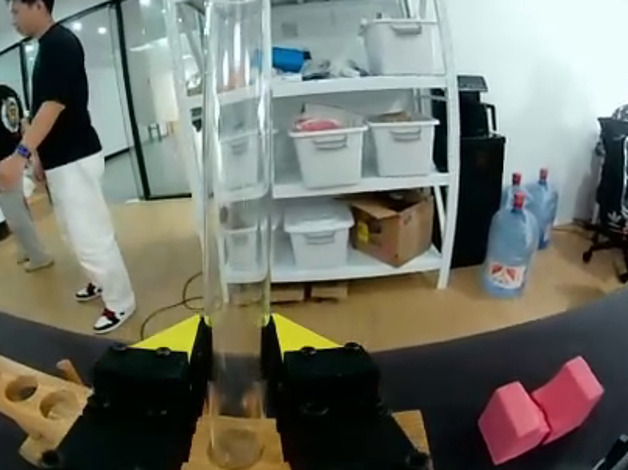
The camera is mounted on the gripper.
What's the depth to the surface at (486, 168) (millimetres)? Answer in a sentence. The distance between the lens and the surface at (486, 168) is 1507 mm.
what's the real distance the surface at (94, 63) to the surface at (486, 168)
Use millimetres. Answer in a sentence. The estimated distance from the surface at (486, 168) to the surface at (94, 63) is 3801 mm.
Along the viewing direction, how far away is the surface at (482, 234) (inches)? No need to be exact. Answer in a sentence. The surface at (482, 234) appears at a camera distance of 65 in.
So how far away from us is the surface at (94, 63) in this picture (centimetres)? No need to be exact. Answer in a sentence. The estimated depth of the surface at (94, 63) from the camera is 266 cm.
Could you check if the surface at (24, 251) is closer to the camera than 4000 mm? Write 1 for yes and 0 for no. 1
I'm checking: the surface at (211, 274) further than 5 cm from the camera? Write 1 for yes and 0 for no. 1
